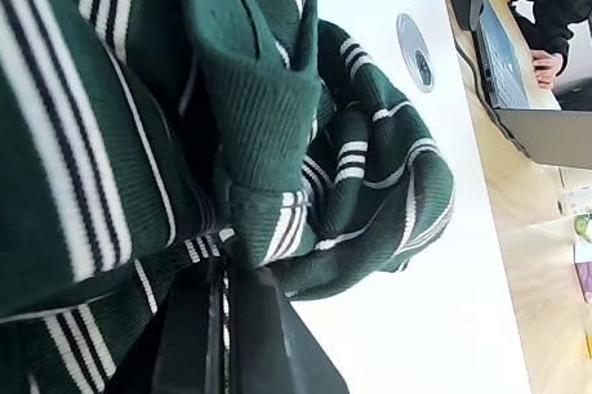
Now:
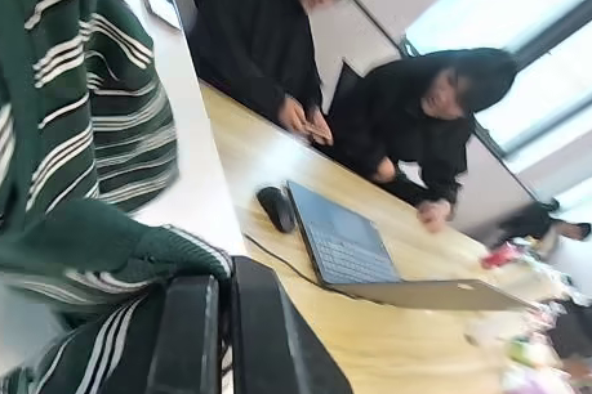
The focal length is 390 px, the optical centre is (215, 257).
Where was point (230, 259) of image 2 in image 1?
moved
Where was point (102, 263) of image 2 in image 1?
moved
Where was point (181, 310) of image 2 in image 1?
on the gripper
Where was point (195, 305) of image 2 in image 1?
on the gripper
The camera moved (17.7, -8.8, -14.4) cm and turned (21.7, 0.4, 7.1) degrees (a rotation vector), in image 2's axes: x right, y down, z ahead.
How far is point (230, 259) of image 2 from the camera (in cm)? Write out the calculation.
Same point in image 1: it moved, so can't triangulate
Depth ≈ 8.8 cm
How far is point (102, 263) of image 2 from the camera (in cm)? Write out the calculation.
Same point in image 1: it moved, so can't triangulate
Depth ≈ 9.2 cm
